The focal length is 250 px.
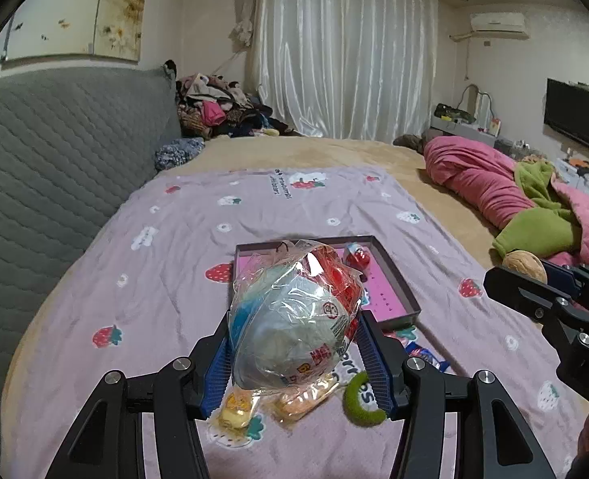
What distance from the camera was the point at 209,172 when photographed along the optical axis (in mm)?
932

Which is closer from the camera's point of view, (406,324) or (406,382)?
(406,382)

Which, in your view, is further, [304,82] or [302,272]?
[304,82]

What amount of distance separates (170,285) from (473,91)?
156.86 inches

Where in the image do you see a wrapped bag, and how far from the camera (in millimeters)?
(293, 325), 78 millimeters

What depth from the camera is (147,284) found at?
429 millimetres

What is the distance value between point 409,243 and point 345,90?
2407 millimetres

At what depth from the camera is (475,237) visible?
2.039 feet

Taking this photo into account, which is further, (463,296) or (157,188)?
(157,188)

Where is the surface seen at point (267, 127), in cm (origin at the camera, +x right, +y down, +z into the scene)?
(-23.7, -97.8, 201.1)

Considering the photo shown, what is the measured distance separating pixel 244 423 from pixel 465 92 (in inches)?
154.46

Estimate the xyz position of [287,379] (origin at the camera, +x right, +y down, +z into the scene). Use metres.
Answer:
(-0.003, 0.048, 0.077)

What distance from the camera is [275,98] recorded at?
2236 mm

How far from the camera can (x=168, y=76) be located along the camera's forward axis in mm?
1310

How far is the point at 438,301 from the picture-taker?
41.4 cm

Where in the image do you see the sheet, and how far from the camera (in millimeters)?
[176, 264], 485 millimeters

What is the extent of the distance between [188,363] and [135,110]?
1.276 meters

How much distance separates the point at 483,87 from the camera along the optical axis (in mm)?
1980

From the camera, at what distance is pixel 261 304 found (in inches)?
3.21
